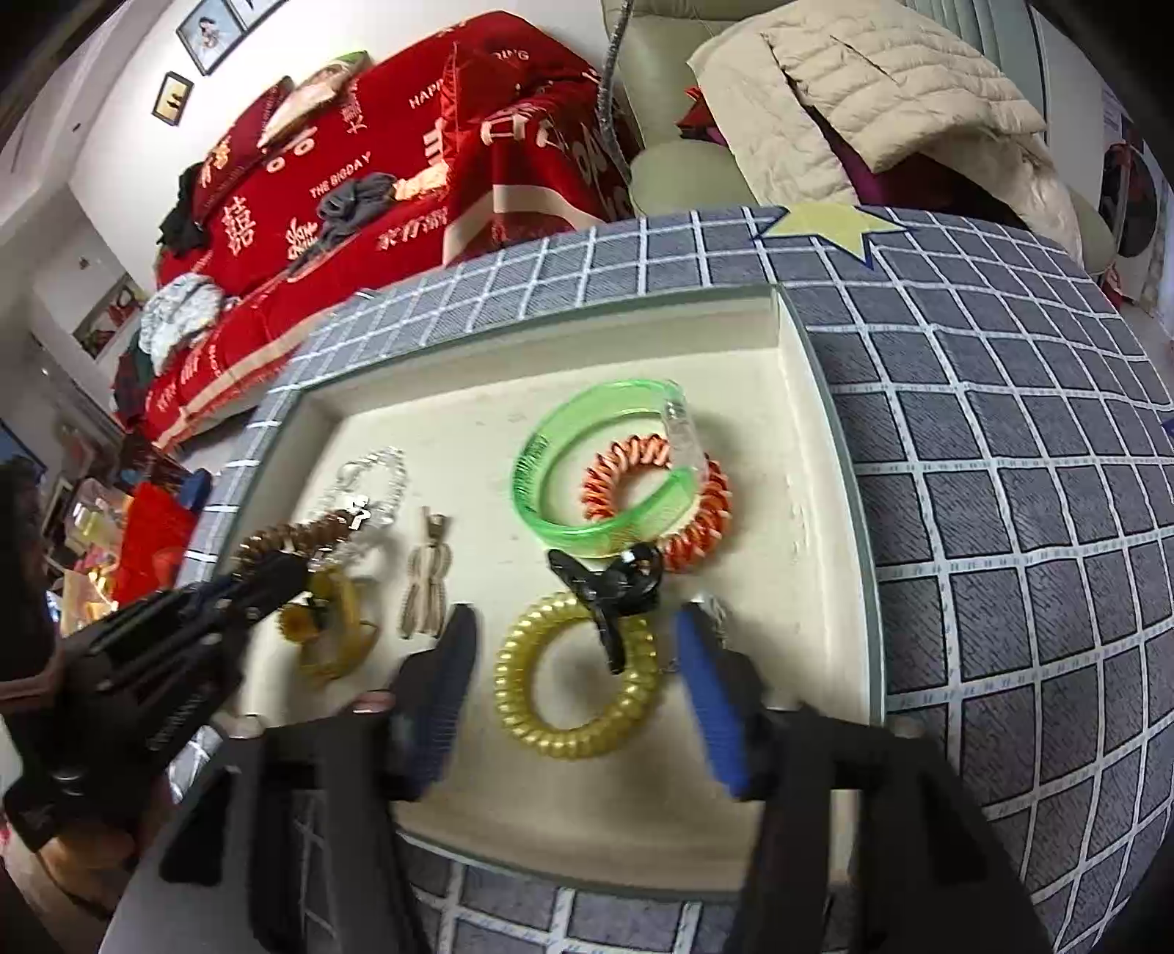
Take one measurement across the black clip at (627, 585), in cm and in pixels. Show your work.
True size ≈ 2.4 cm
Edges: (589, 609), (662, 565)
Size in pixels = √((662 − 589)² + (609 − 565)²) = 85 px
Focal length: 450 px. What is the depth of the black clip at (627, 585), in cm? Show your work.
Depth = focal length × true size / size in pixels = 450 × 2.4 / 85 = 12.7 cm
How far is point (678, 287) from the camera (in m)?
0.24
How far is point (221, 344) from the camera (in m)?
1.15
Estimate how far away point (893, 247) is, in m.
0.21
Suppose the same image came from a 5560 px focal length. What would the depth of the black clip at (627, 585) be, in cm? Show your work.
Depth = focal length × true size / size in pixels = 5560 × 2.4 / 85 = 157.0 cm
